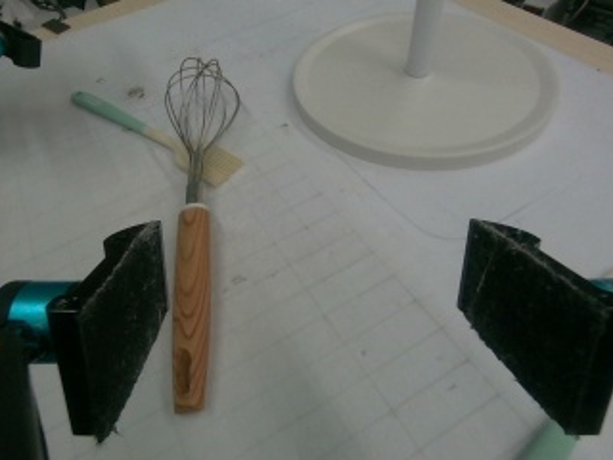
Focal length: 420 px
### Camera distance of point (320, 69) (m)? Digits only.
0.365

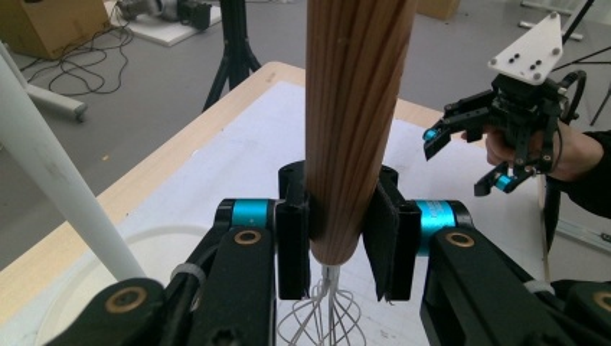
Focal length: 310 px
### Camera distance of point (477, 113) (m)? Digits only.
0.357

